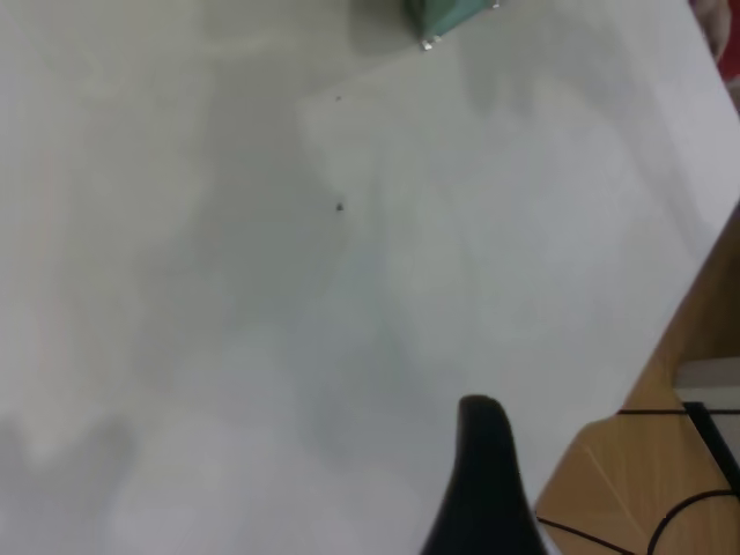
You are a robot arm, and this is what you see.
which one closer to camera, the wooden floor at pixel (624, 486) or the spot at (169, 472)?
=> The spot at (169, 472), it seems.
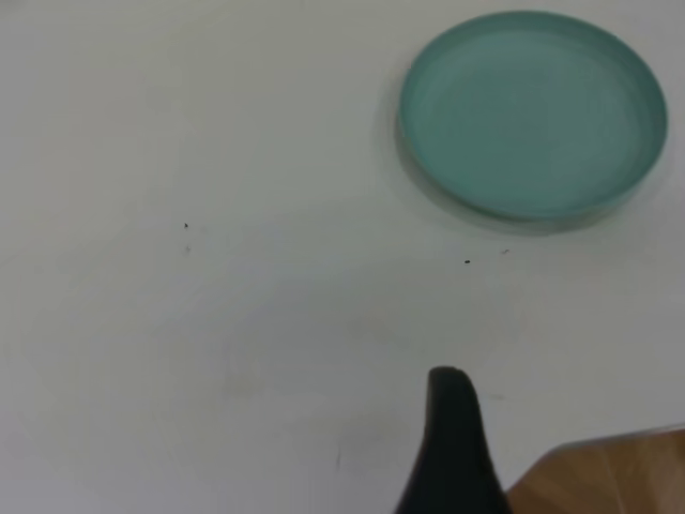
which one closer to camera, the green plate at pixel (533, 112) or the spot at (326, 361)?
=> The spot at (326, 361), it seems.
